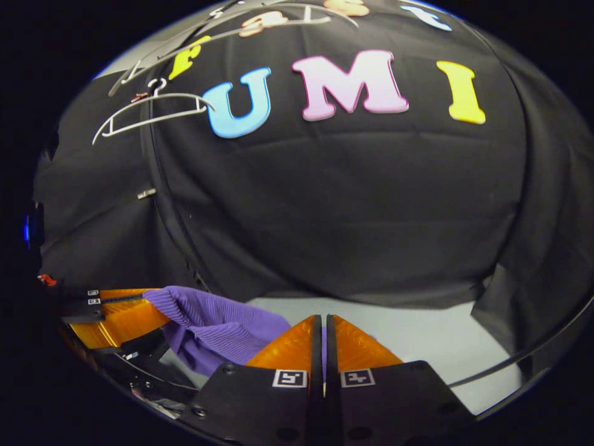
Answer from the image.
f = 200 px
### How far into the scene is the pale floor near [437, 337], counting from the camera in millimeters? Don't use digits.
Six hundred seventeen millimetres

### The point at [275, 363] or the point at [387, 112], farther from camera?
The point at [387, 112]

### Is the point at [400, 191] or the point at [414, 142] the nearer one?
The point at [414, 142]

